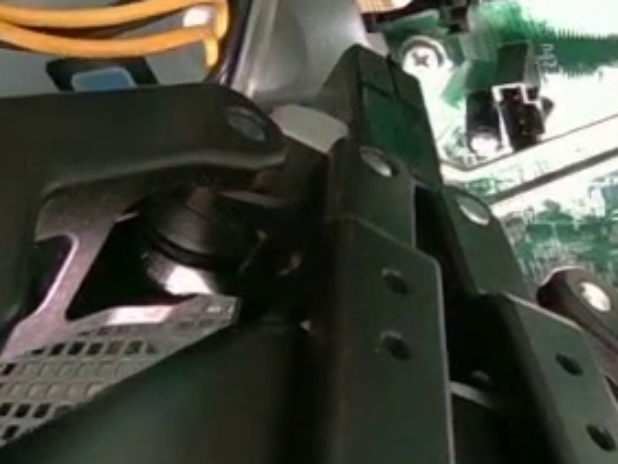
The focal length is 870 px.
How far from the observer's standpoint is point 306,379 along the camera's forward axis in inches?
3.20

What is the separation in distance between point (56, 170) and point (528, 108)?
3.41 inches

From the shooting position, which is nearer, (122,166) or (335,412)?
(335,412)

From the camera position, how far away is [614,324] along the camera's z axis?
0.118 metres

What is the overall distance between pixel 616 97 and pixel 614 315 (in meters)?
0.047

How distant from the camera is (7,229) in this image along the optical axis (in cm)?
7.9

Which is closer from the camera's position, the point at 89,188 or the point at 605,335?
the point at 89,188

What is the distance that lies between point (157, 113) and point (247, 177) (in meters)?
0.014

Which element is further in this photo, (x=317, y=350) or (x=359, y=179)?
(x=359, y=179)

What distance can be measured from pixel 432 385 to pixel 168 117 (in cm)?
4.7

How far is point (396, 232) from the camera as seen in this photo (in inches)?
4.26

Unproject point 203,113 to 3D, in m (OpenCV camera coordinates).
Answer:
(-0.013, -0.015, 0.110)

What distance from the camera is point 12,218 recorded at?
80 mm

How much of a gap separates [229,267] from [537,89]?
0.064 meters

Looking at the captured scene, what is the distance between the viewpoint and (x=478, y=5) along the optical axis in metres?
0.133

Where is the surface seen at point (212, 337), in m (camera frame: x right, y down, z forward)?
(-0.009, 0.010, 0.086)

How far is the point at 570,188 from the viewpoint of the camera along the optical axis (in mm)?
165

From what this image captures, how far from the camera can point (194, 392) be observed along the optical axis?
0.077 meters

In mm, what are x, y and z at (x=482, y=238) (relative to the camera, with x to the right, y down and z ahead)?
(24, 1, 122)

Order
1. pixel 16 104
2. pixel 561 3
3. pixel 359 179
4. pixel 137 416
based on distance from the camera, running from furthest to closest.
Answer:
pixel 561 3 → pixel 359 179 → pixel 16 104 → pixel 137 416

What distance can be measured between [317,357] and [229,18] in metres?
0.074

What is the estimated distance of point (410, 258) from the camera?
9.9 centimetres

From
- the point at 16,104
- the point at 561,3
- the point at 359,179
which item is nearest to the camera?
the point at 16,104
